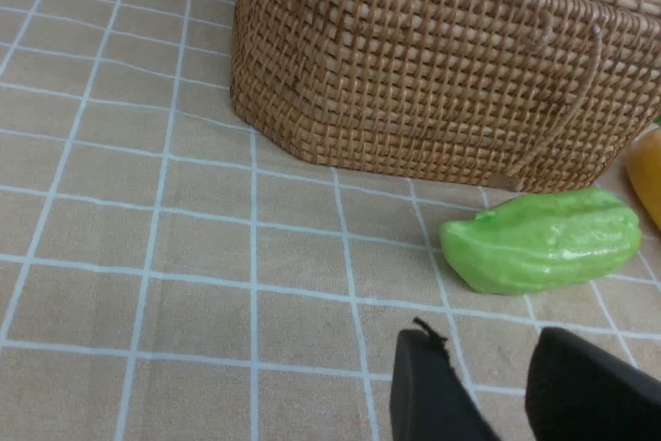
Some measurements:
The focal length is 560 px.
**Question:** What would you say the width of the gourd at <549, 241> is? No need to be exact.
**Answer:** around 0.05 m

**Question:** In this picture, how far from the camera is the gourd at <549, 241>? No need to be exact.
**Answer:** around 0.27 m

